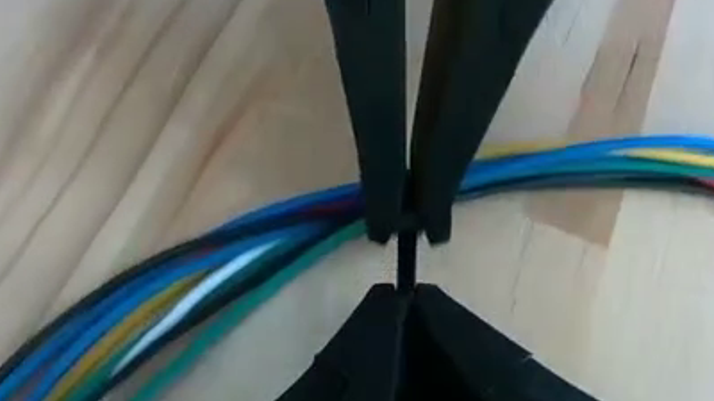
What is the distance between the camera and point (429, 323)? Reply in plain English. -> Point (429, 323) sits 3.4 inches from the camera.
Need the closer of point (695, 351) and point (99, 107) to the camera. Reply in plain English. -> Between point (695, 351) and point (99, 107), the one that comes first in depth is point (695, 351).
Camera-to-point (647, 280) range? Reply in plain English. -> The camera is separated from point (647, 280) by 4.9 inches.
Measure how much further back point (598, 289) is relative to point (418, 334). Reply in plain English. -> From the camera, point (598, 289) is more distant than point (418, 334) by 1.3 inches.
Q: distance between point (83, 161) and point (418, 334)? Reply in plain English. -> The distance of point (83, 161) from point (418, 334) is about 3.6 inches.
